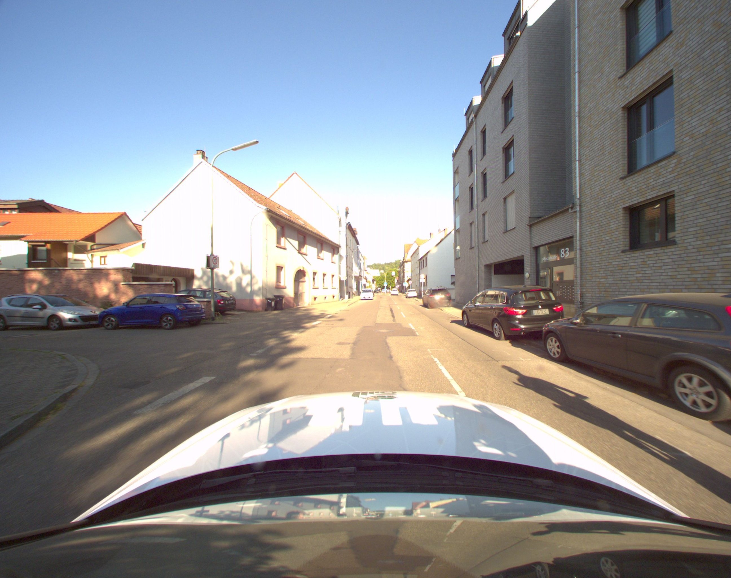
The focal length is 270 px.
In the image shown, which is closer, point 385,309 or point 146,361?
point 146,361

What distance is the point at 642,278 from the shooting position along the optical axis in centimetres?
735

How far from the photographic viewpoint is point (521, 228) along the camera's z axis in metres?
13.7

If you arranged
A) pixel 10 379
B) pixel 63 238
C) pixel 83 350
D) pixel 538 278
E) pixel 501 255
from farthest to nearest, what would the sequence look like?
1. pixel 63 238
2. pixel 501 255
3. pixel 538 278
4. pixel 83 350
5. pixel 10 379

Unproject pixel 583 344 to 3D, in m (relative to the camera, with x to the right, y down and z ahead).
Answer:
(4.01, 1.05, 5.15)

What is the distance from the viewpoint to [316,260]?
2718 centimetres

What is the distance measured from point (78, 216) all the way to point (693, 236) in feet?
111

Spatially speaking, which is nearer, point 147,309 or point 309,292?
point 147,309

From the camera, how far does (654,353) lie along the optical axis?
12.4 ft

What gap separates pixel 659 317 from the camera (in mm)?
3975

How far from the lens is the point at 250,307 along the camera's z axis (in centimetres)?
1822

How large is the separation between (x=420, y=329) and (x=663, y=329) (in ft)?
23.0

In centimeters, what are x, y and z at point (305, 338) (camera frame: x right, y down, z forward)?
(-207, 160, 873)

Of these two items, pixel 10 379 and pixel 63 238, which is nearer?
pixel 10 379

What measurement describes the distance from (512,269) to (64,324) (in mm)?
23883

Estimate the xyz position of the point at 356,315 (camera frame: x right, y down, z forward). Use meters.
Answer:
(-0.84, 1.63, 15.89)

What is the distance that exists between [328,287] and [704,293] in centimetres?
2785

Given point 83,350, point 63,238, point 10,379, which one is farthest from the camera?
point 63,238

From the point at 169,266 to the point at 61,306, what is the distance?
5697mm

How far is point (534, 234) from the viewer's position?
12.7 m

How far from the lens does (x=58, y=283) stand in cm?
1419

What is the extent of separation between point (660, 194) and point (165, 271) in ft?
72.4

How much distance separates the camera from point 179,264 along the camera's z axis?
19.2 m
